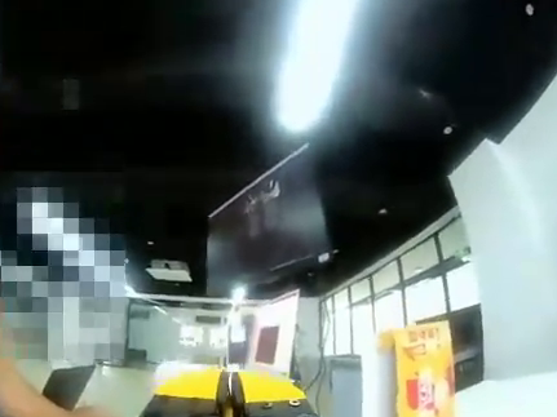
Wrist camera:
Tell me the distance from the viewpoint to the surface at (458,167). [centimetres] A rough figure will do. I'd estimate 261 centimetres.
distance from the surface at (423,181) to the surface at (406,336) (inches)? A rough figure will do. My estimate is 120 inches.
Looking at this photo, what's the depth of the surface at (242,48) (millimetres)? The surface at (242,48) sits about 1645 millimetres away.
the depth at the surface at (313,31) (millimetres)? It's roughly 1343 millimetres from the lens.
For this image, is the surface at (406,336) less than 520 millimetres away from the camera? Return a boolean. True
